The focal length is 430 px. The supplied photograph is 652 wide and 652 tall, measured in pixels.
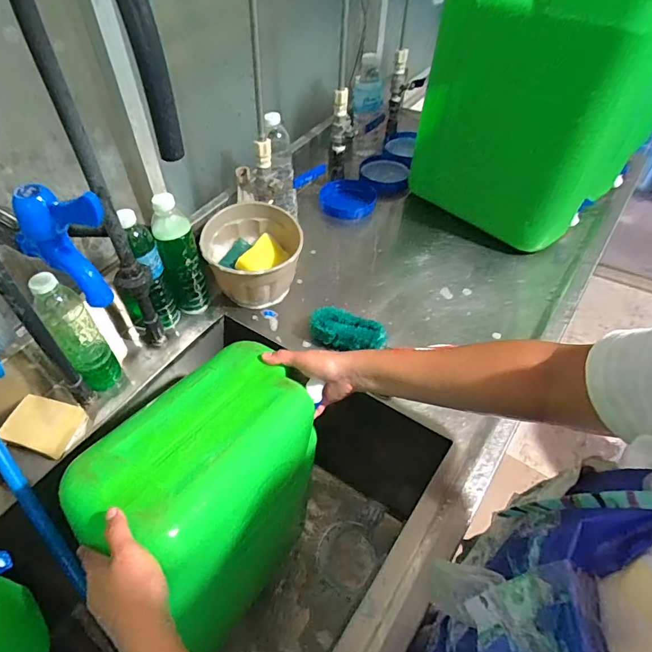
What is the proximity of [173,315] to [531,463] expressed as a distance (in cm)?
130.3

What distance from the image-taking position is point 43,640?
37.3 cm

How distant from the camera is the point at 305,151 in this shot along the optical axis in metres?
0.940

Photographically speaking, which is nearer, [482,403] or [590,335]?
[482,403]

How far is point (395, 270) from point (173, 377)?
1.467 ft

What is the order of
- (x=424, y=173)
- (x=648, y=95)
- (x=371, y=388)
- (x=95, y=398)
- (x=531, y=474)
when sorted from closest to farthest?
(x=371, y=388)
(x=95, y=398)
(x=648, y=95)
(x=424, y=173)
(x=531, y=474)

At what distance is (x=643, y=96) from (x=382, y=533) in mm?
841

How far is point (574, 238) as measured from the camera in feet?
2.958

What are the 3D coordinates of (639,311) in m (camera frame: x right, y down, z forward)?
(1.349, -0.047, 2.091)

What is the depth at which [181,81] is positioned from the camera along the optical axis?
75.3 centimetres

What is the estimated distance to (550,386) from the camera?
43.8 cm

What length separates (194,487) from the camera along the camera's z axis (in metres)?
0.410

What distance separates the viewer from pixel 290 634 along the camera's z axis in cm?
71.5

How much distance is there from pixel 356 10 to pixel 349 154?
30.4cm

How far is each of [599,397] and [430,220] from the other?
24.37 inches

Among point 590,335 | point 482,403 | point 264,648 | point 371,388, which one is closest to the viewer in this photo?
point 482,403

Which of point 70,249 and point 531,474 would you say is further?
point 531,474

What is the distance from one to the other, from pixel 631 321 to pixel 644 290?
0.201 meters

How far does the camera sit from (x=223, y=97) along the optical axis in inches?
32.58

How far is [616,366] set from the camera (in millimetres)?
361

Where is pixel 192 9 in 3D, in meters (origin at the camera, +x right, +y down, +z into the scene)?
(-0.327, -0.747, 1.048)

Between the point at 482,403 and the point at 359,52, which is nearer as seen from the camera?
the point at 482,403

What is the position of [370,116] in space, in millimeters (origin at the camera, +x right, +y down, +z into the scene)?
(90, -475, 1048)
